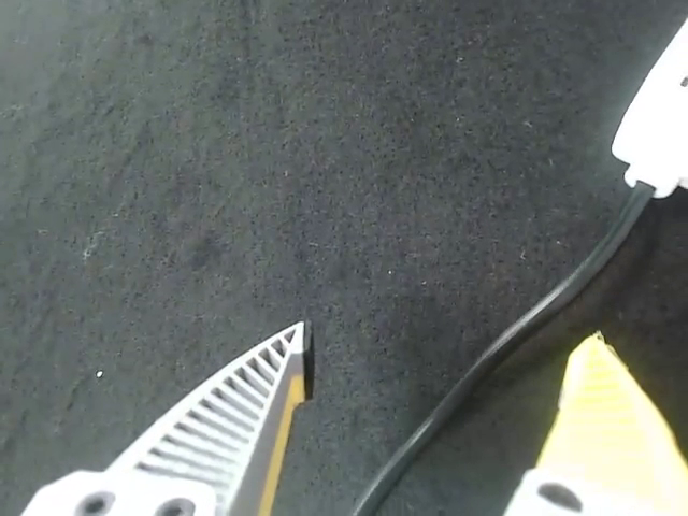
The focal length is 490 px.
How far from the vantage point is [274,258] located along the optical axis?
0.178m

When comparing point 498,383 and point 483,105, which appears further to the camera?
point 483,105

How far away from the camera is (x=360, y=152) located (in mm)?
177

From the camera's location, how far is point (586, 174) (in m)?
0.151

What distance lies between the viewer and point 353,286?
0.544 feet

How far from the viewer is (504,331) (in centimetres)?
14.7

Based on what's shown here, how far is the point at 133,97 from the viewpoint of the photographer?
0.221m

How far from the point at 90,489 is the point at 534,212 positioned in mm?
135

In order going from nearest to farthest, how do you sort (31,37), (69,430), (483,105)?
(483,105) → (69,430) → (31,37)

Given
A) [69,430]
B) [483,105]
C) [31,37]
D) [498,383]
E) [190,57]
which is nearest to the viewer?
[498,383]

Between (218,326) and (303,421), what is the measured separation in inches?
1.83

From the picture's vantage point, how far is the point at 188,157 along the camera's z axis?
20.2 centimetres

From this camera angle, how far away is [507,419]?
0.141 m

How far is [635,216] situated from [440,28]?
94mm

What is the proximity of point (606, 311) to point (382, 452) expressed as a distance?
7.7 cm

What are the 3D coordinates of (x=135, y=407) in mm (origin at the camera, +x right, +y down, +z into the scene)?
(-72, 57, 181)

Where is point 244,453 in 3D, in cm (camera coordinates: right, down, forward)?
(-1.6, 3.6, 8.8)

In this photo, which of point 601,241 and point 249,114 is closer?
point 601,241

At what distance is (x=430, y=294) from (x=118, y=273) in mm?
125

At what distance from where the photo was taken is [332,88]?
188 mm

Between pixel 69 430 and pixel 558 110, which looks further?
pixel 69 430

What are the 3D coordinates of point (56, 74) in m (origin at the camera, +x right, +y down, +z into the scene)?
(-0.135, -0.087, 0.241)

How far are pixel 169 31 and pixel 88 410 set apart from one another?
0.543ft
